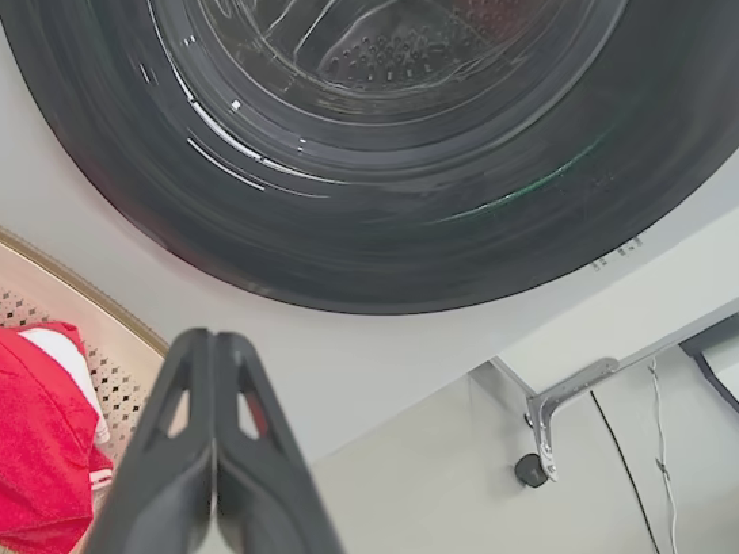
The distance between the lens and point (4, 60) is 16.8 in.
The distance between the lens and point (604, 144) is 17.2 in.
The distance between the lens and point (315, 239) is 18.1 in.
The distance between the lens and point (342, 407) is 23.6 in.
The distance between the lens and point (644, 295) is 47.7 in.
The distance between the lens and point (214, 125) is 17.5 in.
